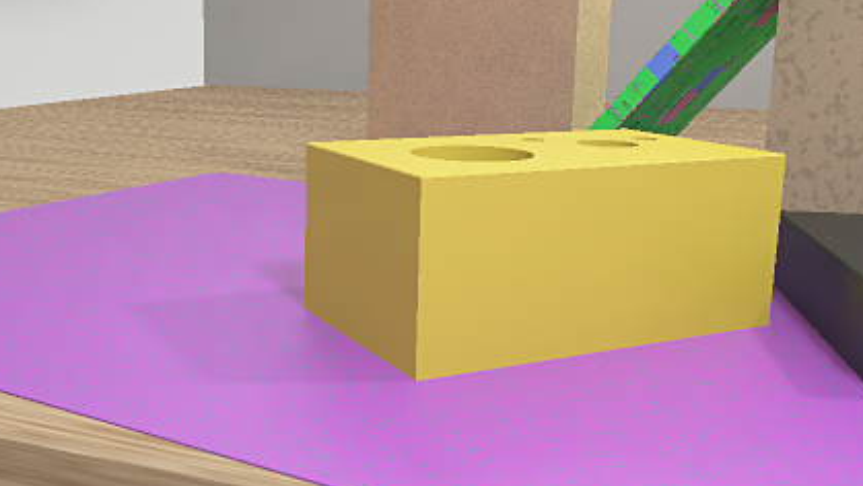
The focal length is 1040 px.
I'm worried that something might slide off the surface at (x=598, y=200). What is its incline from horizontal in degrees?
90
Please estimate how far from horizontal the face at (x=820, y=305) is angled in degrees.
90
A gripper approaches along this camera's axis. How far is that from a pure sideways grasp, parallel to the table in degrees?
12
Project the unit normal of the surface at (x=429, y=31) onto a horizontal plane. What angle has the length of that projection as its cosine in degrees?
0
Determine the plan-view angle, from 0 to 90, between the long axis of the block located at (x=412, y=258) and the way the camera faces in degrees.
60
